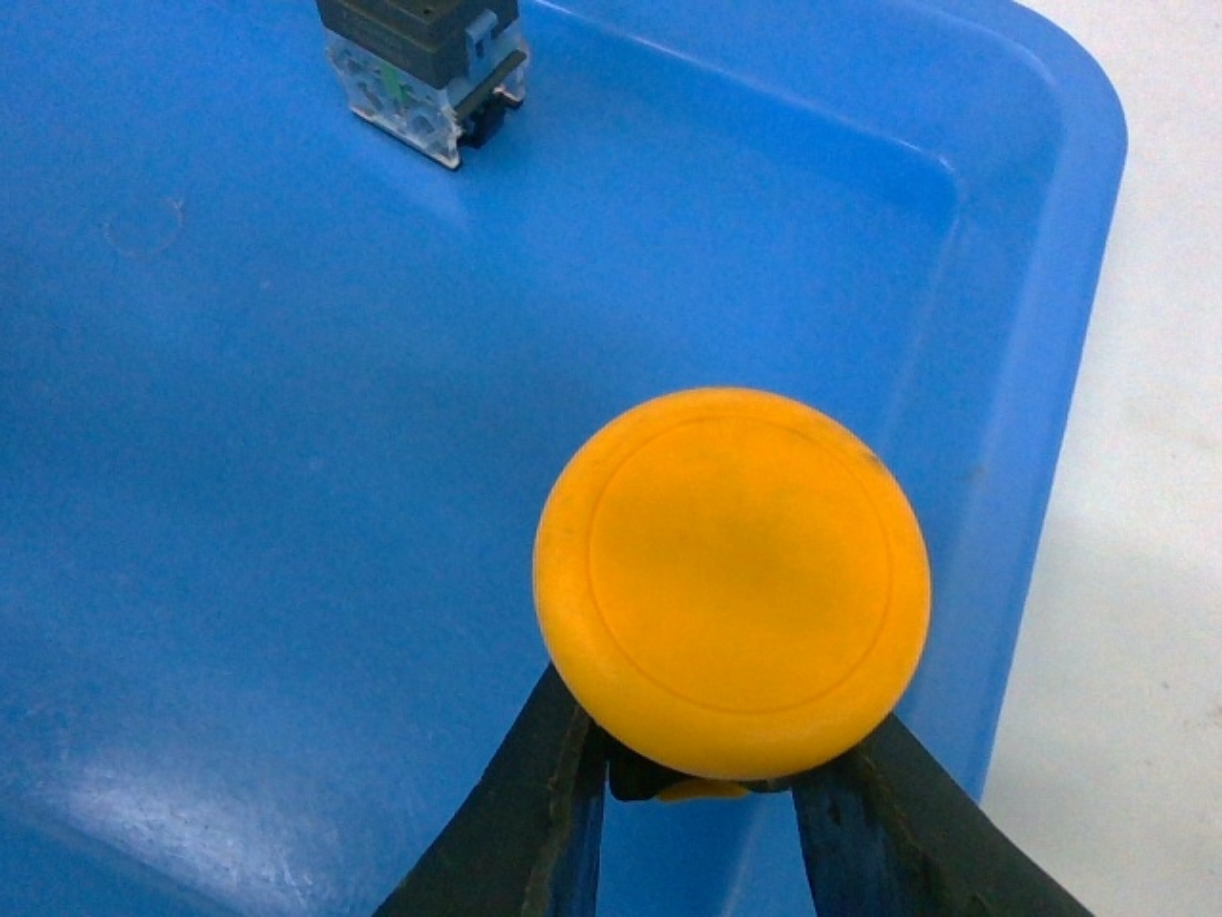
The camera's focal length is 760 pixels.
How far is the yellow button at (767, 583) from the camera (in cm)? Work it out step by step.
Physical size ~ 3.9 cm
Edge pixels: (535, 583), (928, 583)
Size in pixels = 928 - 535 = 393 px
Depth = focal length * physical size / size in pixels = 760 * 3.9 / 393 = 7.5 cm
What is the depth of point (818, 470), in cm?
7.7
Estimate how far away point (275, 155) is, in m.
0.184
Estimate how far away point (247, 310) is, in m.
0.167
